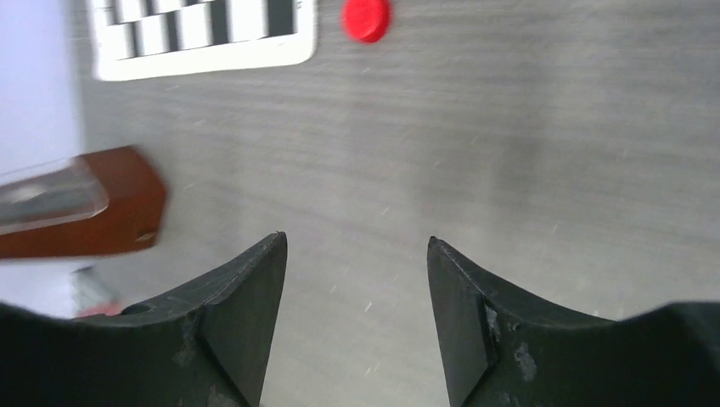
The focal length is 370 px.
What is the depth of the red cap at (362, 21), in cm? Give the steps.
True span ≈ 3.0 cm
Edges: (343, 21), (389, 21)
Span in pixels = 389 − 343 = 46 px
Distance from the camera = focal length × true span ÷ span in pixels = 370 × 3.0 ÷ 46 = 24.1 cm
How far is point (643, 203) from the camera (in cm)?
17.5
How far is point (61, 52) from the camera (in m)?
0.51
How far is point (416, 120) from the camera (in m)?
0.23
